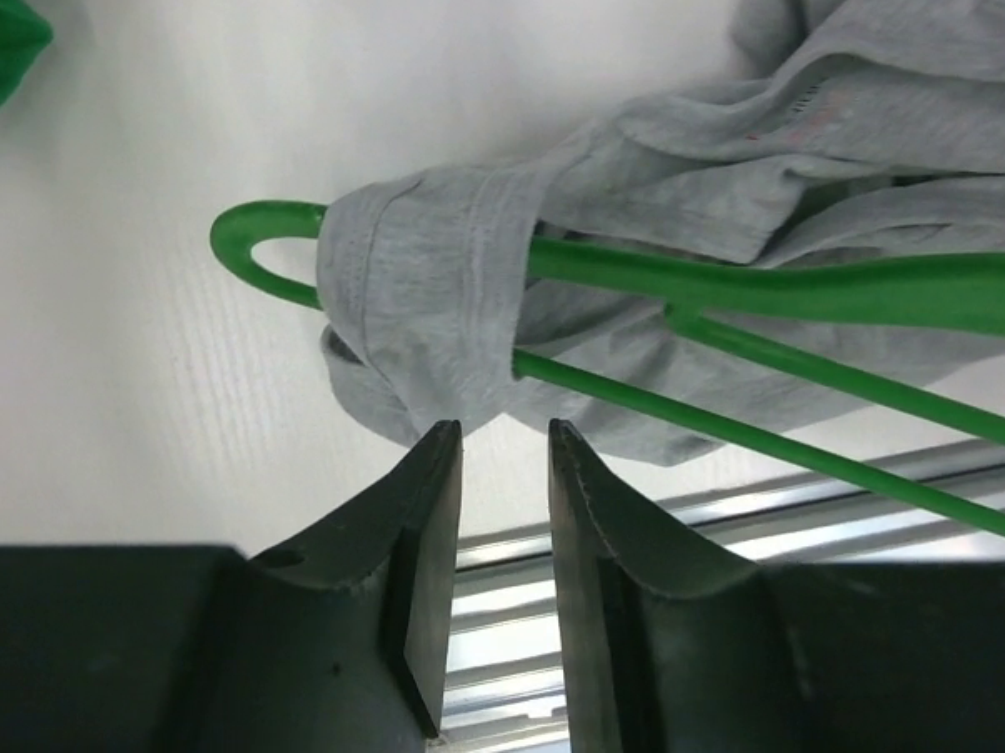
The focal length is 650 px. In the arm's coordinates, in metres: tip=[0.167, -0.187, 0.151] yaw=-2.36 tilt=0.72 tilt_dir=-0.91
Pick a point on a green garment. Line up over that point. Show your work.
Green garment: pixel (2, 35)
Where the gripper would land: (474, 346)
Offset right in the image ≈ -0.157 m
Offset up in the image ≈ 0.114 m
Image right, in the arm's axes = (cos(yaw), sin(yaw)) = (cos(-2.36), sin(-2.36)) = (-0.710, -0.704)
Image up, in the arm's axes = (-sin(yaw), cos(yaw)) = (0.704, -0.710)
Move = offset right × image right + offset up × image up = -0.157 × (-0.710, -0.704) + 0.114 × (0.704, -0.710) = (0.192, 0.030) m
New position = tip + move = (0.167, -0.187) + (0.192, 0.030) = (0.359, -0.157) m
Distance to move = √(0.192² + 0.030²) = 0.194 m
Lined up before the move (within 0.02 m)? 0.194 ≥ 0.02, so no
